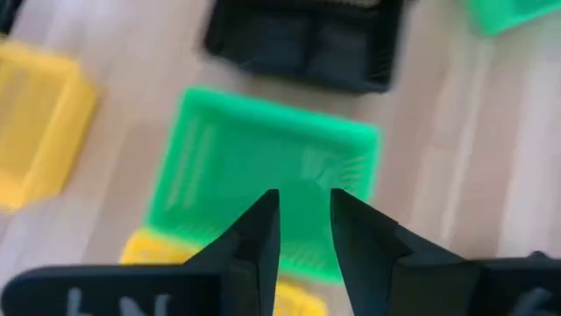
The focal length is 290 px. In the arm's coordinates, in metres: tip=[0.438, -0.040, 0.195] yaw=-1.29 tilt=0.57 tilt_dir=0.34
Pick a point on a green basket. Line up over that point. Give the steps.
Green basket: pixel (262, 171)
Where the gripper would land: (298, 212)
Error right in the picture ≈ -0.037 m
Error up in the picture ≈ 0.042 m
Picture right, in the arm's axes = (cos(yaw), sin(yaw)) = (cos(-1.29), sin(-1.29)) = (0.277, -0.961)
Picture up, in the arm's axes = (-sin(yaw), cos(yaw)) = (0.961, 0.277)
Move = error right × picture right + error up × picture up = -0.037 × (0.277, -0.961) + 0.042 × (0.961, 0.277) = (0.030, 0.047) m
New position = tip + move = (0.438, -0.040) + (0.030, 0.047) = (0.468, 0.007) m
Length of the move = √(0.030² + 0.047²) = 0.056 m
Lined up to begin with (within 0.02 m)? 0.056 ≥ 0.02, so no
